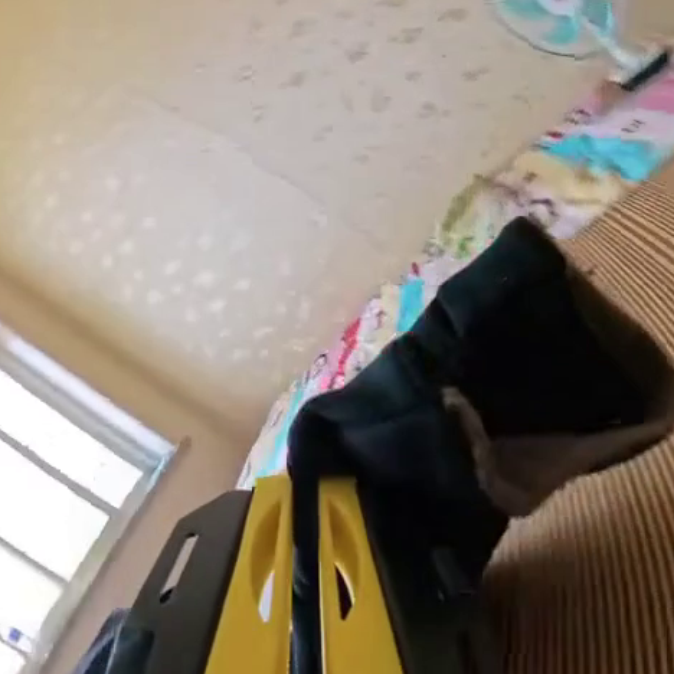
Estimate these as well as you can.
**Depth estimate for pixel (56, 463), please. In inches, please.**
77.6 in

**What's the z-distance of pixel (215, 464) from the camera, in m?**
2.170 m

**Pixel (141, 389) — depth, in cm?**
227.4 cm

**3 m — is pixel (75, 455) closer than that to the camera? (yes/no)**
yes

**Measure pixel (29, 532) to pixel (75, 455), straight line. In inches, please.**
21.2 in

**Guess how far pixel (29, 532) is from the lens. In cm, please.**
166.3 cm

